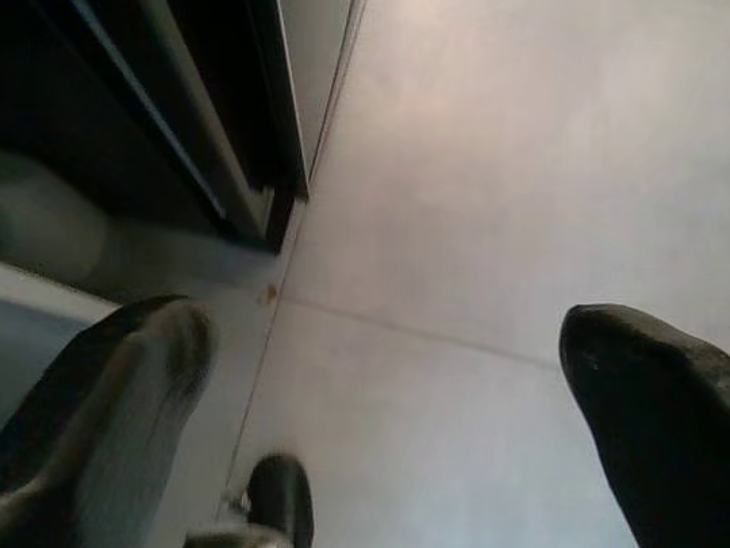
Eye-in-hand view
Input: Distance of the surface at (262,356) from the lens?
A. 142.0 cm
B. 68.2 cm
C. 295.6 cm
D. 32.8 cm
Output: B
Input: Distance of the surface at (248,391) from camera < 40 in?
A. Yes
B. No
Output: A
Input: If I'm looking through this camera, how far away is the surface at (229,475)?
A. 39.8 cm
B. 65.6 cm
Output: B
